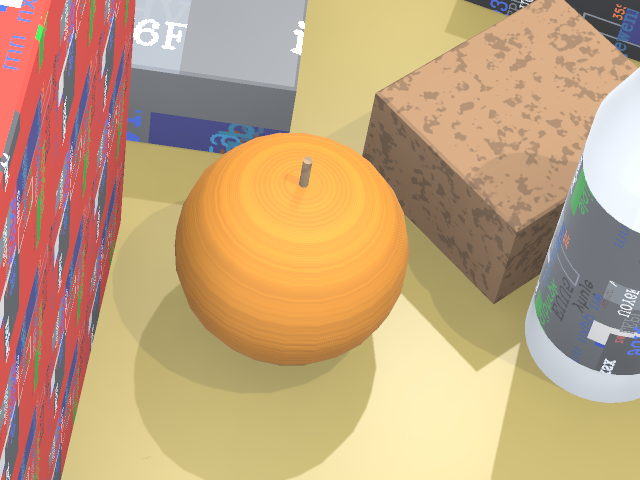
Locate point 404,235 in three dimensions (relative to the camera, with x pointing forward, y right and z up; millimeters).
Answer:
(582, 23, 1)

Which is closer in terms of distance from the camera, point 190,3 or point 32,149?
point 32,149

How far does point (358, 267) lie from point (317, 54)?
0.418ft

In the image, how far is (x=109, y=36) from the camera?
1.627 feet

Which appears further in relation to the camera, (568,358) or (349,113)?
(349,113)

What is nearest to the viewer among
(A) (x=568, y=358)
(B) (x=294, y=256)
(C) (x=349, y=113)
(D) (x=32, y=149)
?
(D) (x=32, y=149)

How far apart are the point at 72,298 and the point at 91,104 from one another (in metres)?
0.057

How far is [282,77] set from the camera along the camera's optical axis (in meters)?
0.620

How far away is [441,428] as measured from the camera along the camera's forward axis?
598mm

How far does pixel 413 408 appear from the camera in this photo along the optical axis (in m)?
0.601

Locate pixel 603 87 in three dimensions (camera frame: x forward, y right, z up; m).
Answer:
(0.629, 0.084, 0.045)

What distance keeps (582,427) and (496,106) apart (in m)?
0.096

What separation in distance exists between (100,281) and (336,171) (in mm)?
74

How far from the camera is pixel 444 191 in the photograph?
61.5cm

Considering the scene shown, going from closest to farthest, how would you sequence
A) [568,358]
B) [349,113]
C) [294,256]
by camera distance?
[294,256]
[568,358]
[349,113]

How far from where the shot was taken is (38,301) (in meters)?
0.443

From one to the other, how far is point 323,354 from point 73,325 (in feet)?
0.259

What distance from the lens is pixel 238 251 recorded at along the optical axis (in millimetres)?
562

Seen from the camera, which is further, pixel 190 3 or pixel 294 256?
pixel 190 3

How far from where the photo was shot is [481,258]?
2.023 feet

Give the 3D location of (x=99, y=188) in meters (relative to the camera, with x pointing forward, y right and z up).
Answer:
(0.538, -0.056, 0.013)

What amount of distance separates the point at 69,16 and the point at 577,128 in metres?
0.242

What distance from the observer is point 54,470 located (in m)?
0.549
